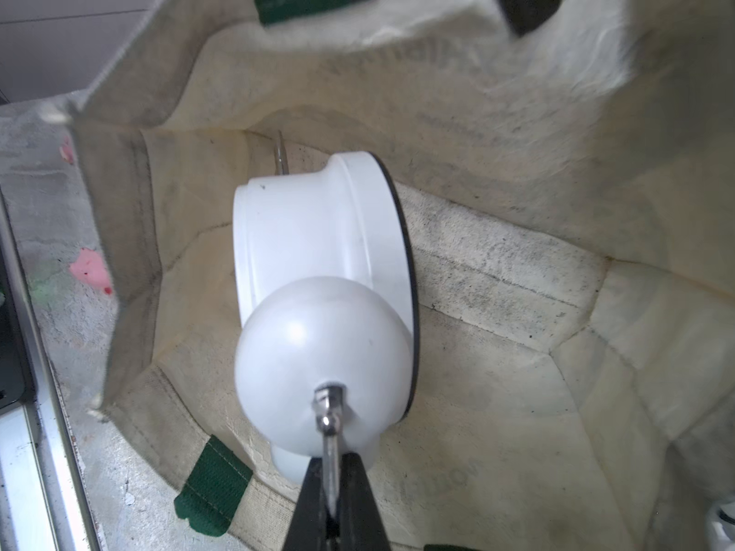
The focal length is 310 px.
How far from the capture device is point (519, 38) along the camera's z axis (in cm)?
10.9

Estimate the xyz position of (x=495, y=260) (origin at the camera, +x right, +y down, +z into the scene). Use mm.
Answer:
(113, -12, 292)

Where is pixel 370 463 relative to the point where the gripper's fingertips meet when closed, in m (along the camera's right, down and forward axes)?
(0.009, 0.002, 0.005)

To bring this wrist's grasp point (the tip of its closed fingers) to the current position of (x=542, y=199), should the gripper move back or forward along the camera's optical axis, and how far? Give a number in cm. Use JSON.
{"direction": "forward", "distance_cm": 11.9}

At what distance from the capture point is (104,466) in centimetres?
21.8

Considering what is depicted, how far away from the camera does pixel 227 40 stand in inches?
3.94

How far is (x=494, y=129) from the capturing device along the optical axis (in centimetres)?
15.4

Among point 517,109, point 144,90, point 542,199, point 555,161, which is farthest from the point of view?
point 542,199

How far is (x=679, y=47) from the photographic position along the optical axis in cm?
10.6

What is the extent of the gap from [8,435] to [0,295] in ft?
0.374

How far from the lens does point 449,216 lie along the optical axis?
0.284m

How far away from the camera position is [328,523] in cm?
6.7

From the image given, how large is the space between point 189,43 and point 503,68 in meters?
0.107

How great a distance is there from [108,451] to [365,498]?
269 mm

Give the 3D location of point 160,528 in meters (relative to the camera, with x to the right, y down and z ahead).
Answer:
(-0.156, 0.177, 0.210)

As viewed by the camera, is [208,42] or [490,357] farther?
[490,357]

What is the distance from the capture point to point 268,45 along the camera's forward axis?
0.106 meters

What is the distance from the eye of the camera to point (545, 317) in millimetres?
296

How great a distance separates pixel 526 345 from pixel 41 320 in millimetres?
445

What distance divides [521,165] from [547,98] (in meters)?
0.048

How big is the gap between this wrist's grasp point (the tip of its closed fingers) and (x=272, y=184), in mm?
88

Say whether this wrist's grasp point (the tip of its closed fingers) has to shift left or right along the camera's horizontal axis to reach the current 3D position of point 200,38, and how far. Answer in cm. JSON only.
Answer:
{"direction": "left", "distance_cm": 4.5}

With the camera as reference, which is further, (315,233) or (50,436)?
(50,436)

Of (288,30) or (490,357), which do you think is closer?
(288,30)

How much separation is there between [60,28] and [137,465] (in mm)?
522

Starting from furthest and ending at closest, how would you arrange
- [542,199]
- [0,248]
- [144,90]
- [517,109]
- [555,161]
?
1. [0,248]
2. [542,199]
3. [555,161]
4. [517,109]
5. [144,90]

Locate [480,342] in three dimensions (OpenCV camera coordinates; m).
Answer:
(0.104, 0.059, 0.299)
